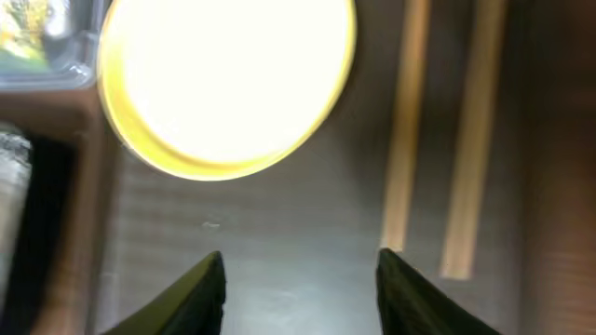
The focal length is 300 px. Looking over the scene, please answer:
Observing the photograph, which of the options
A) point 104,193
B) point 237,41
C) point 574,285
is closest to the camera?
point 574,285

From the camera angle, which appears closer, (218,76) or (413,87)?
(413,87)

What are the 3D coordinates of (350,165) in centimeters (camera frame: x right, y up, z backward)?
(3.6, 0.1, -19.5)

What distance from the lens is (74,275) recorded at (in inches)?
9.54

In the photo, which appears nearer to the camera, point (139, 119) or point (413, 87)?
point (413, 87)

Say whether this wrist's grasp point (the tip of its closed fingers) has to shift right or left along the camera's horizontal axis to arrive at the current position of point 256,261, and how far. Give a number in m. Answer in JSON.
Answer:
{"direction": "left", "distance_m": 0.026}

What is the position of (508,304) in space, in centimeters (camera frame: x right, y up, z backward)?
(12.0, -7.8, -16.8)

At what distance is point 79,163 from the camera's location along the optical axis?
0.248 meters

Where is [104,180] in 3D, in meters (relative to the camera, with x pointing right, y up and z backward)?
(-0.153, -0.012, -0.241)

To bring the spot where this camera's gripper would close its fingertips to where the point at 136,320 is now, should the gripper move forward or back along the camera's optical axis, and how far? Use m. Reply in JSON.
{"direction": "back", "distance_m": 0.038}

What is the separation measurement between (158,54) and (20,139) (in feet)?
0.499

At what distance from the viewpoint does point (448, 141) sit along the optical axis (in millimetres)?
182

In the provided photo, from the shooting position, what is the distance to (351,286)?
0.190 m

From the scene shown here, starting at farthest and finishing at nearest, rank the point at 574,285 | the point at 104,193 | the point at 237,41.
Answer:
the point at 104,193, the point at 237,41, the point at 574,285

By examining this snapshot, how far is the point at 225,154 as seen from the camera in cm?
21.5

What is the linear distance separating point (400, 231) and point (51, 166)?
25.9cm

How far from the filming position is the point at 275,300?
0.660 ft

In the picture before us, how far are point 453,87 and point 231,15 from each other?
0.162 m

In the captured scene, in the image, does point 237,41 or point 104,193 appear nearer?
point 237,41

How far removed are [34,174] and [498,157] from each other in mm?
313

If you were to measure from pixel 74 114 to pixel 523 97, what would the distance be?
1.084 feet

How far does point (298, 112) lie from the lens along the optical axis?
0.666 ft

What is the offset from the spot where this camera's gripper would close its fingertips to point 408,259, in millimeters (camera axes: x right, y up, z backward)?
(69, -22, -88)

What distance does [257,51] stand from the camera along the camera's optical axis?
0.705 feet

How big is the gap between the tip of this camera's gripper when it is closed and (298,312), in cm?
11.9

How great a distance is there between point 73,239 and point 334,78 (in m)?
0.243

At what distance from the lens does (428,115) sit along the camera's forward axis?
185mm
